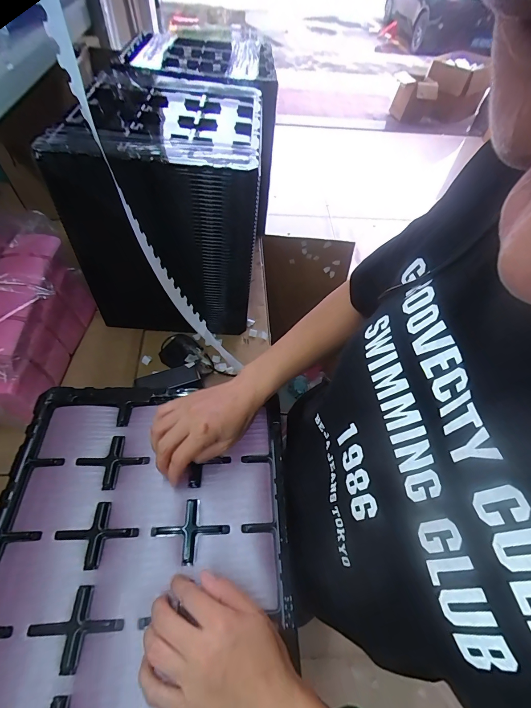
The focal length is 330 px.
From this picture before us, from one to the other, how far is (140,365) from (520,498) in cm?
71.7

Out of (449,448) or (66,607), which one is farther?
(66,607)

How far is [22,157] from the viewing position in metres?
0.832

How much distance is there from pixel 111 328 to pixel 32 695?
61.7 cm

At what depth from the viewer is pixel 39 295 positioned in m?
0.595

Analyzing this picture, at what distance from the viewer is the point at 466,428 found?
19.4cm

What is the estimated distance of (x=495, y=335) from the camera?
198 mm

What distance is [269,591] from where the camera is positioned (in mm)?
365

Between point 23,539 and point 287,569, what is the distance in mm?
293

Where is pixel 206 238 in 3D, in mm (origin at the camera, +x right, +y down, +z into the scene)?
(-113, -222, 626)

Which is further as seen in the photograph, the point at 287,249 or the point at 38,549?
the point at 287,249

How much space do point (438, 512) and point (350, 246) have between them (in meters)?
1.099

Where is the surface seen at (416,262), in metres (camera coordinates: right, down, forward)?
(0.124, -0.076, 0.271)

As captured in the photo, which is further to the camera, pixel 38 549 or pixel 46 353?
pixel 46 353

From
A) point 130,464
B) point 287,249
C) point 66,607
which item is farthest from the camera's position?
point 287,249

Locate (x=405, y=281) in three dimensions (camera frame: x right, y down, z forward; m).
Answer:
(0.118, -0.062, 0.281)

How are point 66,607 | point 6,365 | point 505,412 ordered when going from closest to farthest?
point 505,412 < point 66,607 < point 6,365

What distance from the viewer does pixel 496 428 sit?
0.595 ft

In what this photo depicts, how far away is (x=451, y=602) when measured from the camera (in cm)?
18.2

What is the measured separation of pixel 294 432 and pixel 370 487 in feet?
1.063

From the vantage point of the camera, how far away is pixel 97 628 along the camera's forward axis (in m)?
0.334

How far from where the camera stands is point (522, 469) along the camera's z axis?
0.560ft

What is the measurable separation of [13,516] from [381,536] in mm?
398
